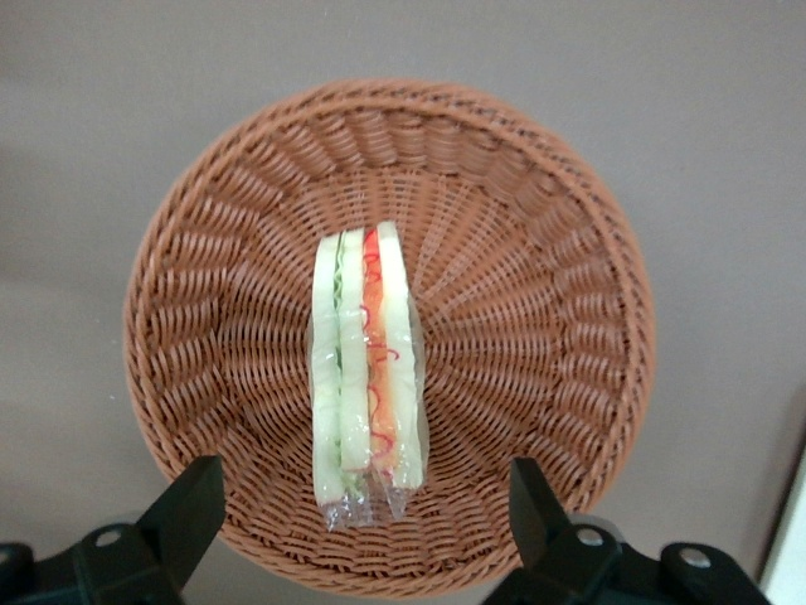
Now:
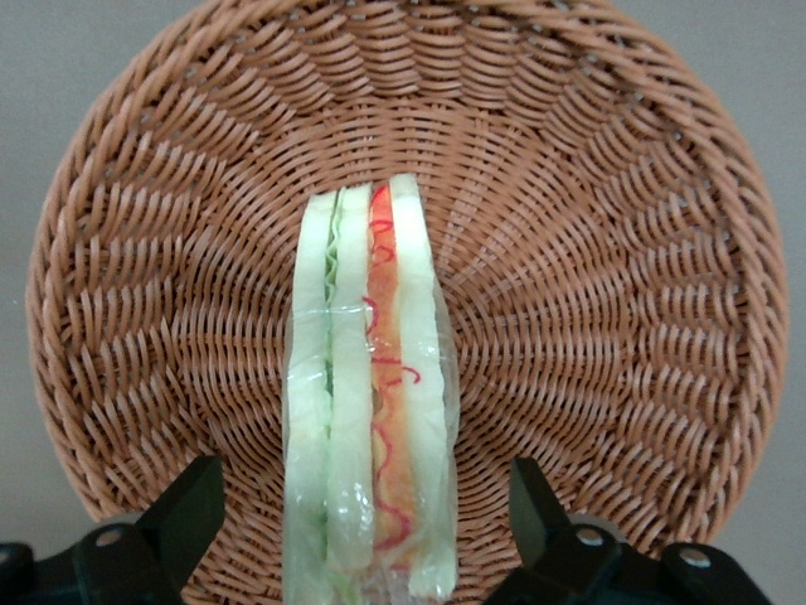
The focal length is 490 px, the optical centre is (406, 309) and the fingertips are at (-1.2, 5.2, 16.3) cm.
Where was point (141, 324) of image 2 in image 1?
[197, 333]
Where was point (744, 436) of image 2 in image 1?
[631, 399]
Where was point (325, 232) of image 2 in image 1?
[333, 263]
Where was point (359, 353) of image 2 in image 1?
[358, 341]
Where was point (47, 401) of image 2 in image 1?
[134, 387]
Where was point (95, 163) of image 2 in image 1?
[176, 220]
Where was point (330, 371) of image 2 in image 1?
[339, 353]
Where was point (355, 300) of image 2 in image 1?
[355, 307]
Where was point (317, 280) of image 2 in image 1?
[329, 295]
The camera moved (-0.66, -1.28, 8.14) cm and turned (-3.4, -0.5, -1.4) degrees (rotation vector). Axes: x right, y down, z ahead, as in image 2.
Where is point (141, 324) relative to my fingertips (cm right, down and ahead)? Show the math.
Same point in image 1: (197, 333)
Lens distortion: small
Corrected for the turn = (197, 333) rotated by (3.4, 0.5, 1.4) degrees = (202, 299)
Shift in x = 202 − 141 = 61 px
Pixels from centre = 202 − 406 = -204 px
Depth = (focal length × move right − pixels from centre × move ahead) / shift = (490 × (-0.66) − (-204) × 8.14) / 61 = (-323.4 − (-1660.56)) / 61 = 1337.16 / 61 = 21.9 cm
Right of the camera = (x − centre x) × depth / focal length = (141 − 406) × 21.9 / 490 = -11.8 cm
Down from the camera = (y − centre y) × depth / focal length = (324 − 309) × 21.9 / 490 = 0.7 cm
Offset = (right, down, depth) − fingertips = (-11.8, 0.7, 21.9) − (-1.2, 5.2, 16.3) = (-10.6, -4.5, 5.6) cm
Is that point where the fingertips would close? no
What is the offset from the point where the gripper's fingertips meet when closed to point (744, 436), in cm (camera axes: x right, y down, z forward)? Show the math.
Same point in image 1: (631, 399)
Lens distortion: small
Corrected for the turn = (631, 399) rotated by (3.4, 0.5, 1.4) degrees = (632, 375)
Shift in x = 632 − 744 = -112 px
Pixels from centre = 632 − 406 = 226 px
Depth = (focal length × move right − pixels from centre × move ahead) / shift = (490 × (-0.66) − 226 × 8.14) / (-112) = (-323.4 − 1839.64) / (-112) = -2163.04 / (-112) = 19.3 cm
Right of the camera ≈ 13.5 cm
Down from the camera ≈ 5.1 cm
Offset = (right, down, depth) − fingertips = (13.5, 5.1, 19.3) − (-1.2, 5.2, 16.3) = (14.7, -0.1, 3.0) cm
Is that point where the fingertips would close? no
